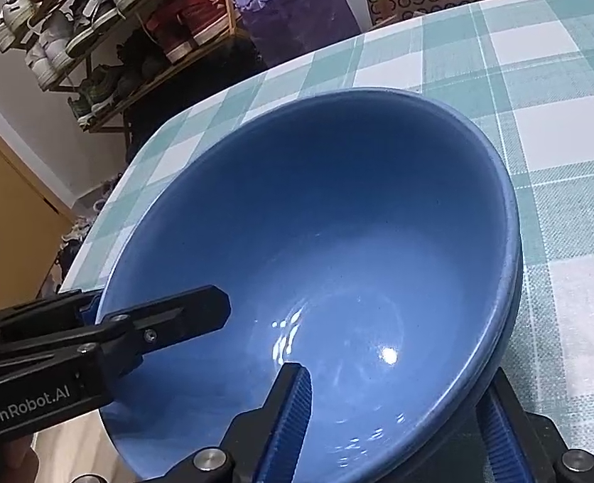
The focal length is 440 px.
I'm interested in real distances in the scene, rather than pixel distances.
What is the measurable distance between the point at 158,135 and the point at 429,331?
636 mm

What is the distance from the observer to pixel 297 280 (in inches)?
8.64

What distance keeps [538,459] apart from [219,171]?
0.616 ft

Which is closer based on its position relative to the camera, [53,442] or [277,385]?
[277,385]

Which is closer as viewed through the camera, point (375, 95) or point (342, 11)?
point (375, 95)

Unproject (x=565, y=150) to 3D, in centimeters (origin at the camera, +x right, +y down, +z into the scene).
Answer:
(17.1, -6.3, 24.0)

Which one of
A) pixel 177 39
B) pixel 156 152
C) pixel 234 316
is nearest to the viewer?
pixel 234 316

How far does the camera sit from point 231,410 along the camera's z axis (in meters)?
0.183

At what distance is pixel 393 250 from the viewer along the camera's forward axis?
0.193 metres

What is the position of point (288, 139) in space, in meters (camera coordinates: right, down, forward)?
(-0.005, -0.049, 0.208)

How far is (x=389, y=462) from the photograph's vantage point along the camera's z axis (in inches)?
3.42

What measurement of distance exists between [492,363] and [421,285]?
79 millimetres

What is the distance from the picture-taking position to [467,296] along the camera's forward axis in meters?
0.145

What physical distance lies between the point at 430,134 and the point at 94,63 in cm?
155.0

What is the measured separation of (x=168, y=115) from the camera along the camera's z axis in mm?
1311

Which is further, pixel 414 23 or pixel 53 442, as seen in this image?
pixel 414 23

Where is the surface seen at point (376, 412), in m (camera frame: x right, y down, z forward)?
(0.029, 0.066, 0.156)

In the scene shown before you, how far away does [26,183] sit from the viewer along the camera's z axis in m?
1.906

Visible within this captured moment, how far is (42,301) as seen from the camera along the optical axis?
196 millimetres

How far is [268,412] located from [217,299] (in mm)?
91

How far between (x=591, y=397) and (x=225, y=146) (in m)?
0.208

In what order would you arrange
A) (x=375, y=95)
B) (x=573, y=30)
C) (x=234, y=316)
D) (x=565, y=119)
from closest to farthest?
(x=375, y=95), (x=234, y=316), (x=565, y=119), (x=573, y=30)

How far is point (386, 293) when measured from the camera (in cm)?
18.8
